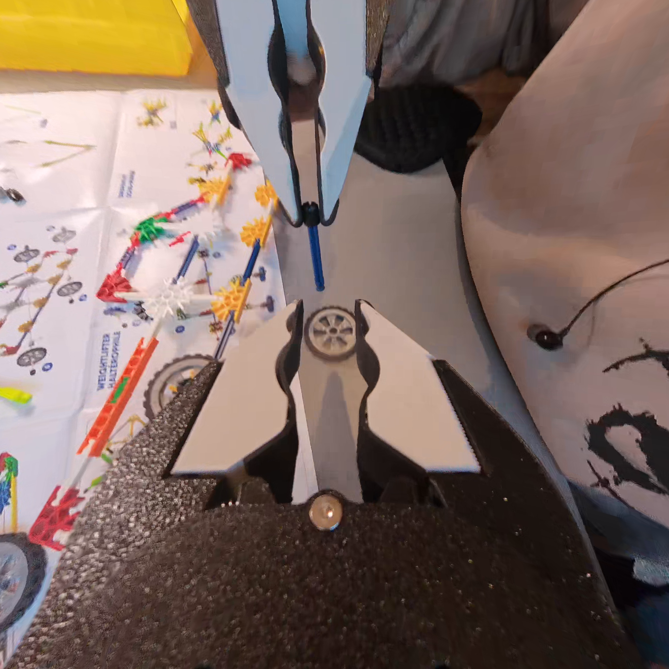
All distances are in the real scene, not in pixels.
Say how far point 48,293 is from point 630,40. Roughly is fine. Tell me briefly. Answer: The 3D distance between point 48,293 and point 630,40 comes to 41 cm.
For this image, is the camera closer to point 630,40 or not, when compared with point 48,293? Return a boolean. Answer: True
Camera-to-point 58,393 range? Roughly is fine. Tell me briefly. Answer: Judging by eye, point 58,393 is 19 cm from the camera.
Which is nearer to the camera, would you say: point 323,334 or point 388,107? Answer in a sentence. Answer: For point 323,334 versus point 388,107, closer to the camera is point 323,334.
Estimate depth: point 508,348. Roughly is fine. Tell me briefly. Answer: The distance from the camera to point 508,348 is 20 cm.
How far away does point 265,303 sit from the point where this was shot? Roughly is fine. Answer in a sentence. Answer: From where the picture was taken, point 265,303 is about 23 cm away.
